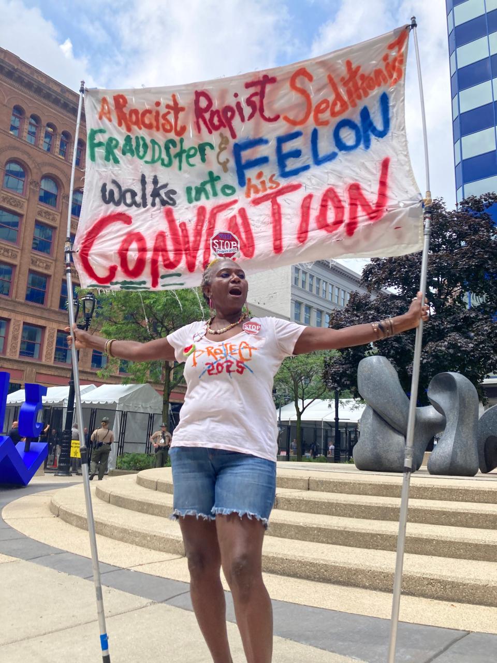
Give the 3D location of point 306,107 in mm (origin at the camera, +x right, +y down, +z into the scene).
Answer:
(403, -1548, 3820)

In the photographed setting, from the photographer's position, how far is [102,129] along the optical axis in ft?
13.5

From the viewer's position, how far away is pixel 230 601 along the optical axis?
13.0 feet

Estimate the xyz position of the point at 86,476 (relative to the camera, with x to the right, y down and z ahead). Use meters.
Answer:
(-0.87, 0.78, 2.97)

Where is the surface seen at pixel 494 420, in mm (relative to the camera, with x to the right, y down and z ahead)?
(4457, 1611, 10023)

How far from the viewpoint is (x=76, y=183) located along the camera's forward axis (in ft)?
115

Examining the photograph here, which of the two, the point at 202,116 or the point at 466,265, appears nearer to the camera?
the point at 202,116

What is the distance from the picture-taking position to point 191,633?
128 inches

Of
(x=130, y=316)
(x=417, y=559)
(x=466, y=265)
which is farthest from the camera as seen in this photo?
(x=130, y=316)

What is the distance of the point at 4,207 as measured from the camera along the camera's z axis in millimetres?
34469

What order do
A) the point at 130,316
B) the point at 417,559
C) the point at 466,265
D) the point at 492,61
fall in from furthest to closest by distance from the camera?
the point at 492,61, the point at 130,316, the point at 466,265, the point at 417,559

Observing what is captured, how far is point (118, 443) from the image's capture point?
68.2 ft

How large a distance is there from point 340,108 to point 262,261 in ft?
3.82

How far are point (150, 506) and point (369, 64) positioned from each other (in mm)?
5283

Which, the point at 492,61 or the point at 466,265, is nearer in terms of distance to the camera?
the point at 466,265

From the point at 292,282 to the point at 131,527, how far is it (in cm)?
4669

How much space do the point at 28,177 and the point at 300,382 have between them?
22.0 m

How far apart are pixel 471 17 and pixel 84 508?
121 feet

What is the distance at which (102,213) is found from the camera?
392cm

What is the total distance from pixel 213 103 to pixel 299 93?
64 cm

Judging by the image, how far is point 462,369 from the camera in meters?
18.9

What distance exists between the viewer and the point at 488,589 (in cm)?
383

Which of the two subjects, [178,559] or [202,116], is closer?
[202,116]
